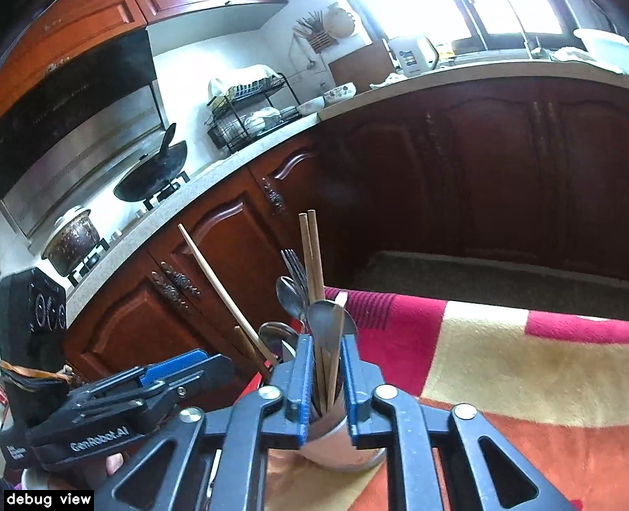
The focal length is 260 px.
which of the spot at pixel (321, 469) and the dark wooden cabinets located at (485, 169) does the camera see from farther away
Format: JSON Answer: {"result": "dark wooden cabinets located at (485, 169)"}
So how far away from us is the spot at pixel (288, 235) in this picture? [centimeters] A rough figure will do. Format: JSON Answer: {"result_cm": 90}
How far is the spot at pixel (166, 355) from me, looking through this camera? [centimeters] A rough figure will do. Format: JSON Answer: {"result_cm": 61}
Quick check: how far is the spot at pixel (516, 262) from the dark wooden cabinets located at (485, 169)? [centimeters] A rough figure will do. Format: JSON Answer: {"result_cm": 40}
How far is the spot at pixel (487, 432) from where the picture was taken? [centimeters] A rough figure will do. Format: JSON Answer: {"result_cm": 5}
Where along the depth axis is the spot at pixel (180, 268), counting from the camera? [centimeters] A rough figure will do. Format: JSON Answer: {"result_cm": 65}
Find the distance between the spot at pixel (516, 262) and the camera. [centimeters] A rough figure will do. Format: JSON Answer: {"result_cm": 78}
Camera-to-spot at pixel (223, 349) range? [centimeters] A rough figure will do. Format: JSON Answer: {"result_cm": 74}
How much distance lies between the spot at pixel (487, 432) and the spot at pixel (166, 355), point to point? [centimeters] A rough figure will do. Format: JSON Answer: {"result_cm": 78}
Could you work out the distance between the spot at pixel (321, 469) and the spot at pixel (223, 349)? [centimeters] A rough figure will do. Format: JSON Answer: {"result_cm": 61}
